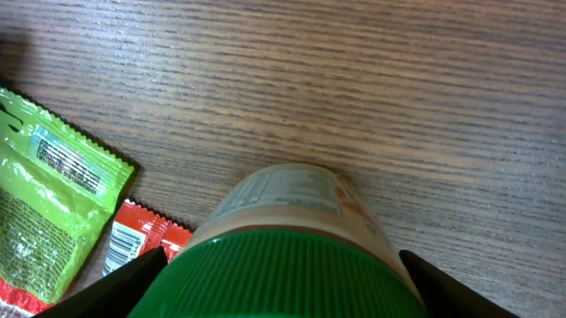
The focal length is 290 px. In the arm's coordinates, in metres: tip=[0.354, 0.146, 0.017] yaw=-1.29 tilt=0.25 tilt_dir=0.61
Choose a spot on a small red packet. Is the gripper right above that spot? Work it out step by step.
Small red packet: pixel (144, 230)
Spot straight below the gripper: (285, 226)
Offset right in the picture ~ -0.061 m
Offset up in the picture ~ -0.003 m
Picture right, in the arm's axes = (cos(yaw), sin(yaw)) = (cos(-1.29), sin(-1.29)) = (0.277, -0.961)
Picture up, in the arm's axes = (-sin(yaw), cos(yaw)) = (0.961, 0.277)
Move = offset right * picture right + offset up * picture up = -0.061 * (0.277, -0.961) + (-0.003) * (0.961, 0.277) = (-0.020, 0.058) m
Target = tip + move = (0.354, 0.146) + (-0.020, 0.058) = (0.334, 0.204) m
Length of the move = sqrt((-0.020)**2 + 0.058**2) = 0.061 m
Lined up (within 0.02 m)? 0.061 >= 0.02, so no
